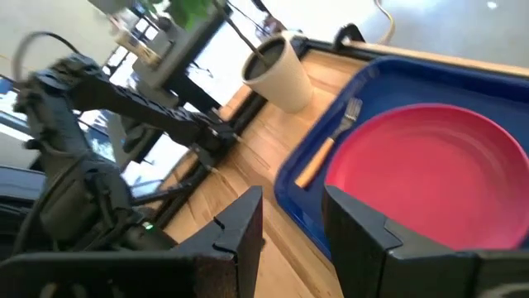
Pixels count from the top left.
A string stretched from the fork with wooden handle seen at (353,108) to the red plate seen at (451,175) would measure 22.0 centimetres.
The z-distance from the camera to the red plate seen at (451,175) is 36.1 centimetres.
